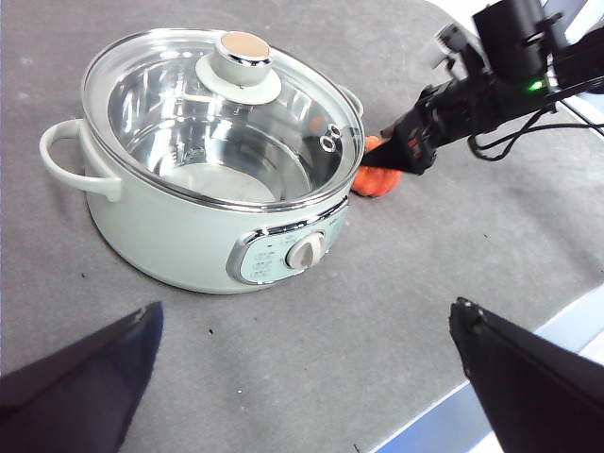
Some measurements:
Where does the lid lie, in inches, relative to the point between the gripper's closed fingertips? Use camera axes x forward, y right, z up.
(14.2, -2.6, 4.8)

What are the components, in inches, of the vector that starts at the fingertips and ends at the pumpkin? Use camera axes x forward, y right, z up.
(16.0, 3.2, 3.3)

